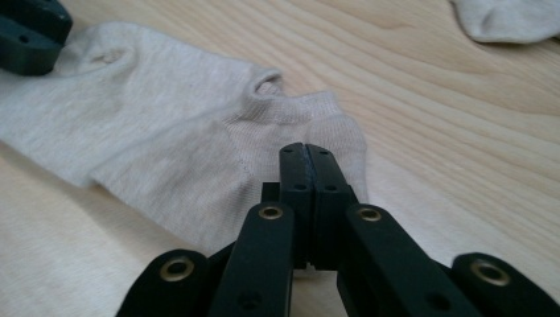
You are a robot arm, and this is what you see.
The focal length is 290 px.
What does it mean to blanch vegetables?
It means briefly boiling them and then cooling them quickly in iced water.
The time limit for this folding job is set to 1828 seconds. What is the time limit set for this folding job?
The time limit is 1828 seconds.
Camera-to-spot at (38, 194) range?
Around 10.8 cm.
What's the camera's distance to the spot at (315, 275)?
9.6 cm or so.
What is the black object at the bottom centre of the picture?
It is a robotic gripper with its two fingers close together.
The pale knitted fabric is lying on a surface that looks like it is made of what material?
Wood
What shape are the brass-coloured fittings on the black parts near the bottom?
Round, like small rings
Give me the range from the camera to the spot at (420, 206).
It's about 11.3 cm away.
